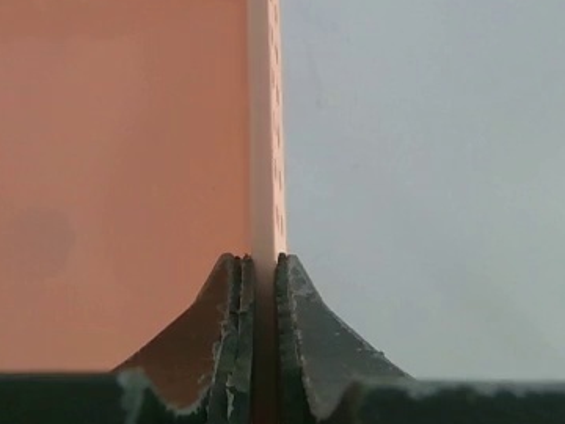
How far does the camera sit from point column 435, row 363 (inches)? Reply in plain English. The distance from the camera to point column 435, row 363 is 34.7 in.
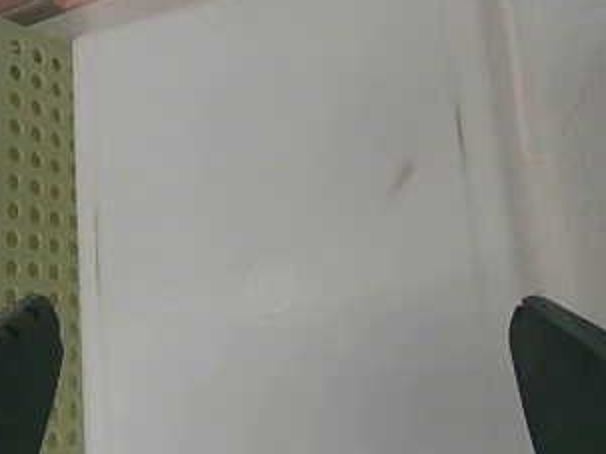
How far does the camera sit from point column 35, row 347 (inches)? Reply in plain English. The distance from the camera to point column 35, row 347 is 5.3 in.
